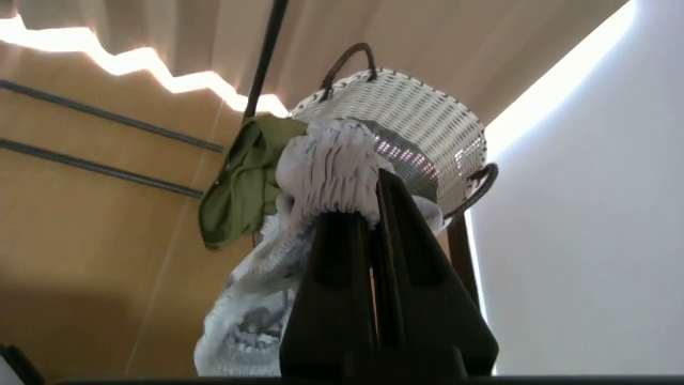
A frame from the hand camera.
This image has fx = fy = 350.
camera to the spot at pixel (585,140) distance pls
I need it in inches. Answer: 32.7 inches
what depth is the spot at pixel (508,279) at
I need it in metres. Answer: 0.923 metres
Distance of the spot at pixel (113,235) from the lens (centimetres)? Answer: 73.8 centimetres
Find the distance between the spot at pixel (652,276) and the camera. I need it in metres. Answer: 0.639 metres
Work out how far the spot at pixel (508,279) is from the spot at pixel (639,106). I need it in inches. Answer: 19.6 inches
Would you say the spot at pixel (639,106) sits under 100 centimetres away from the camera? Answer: yes
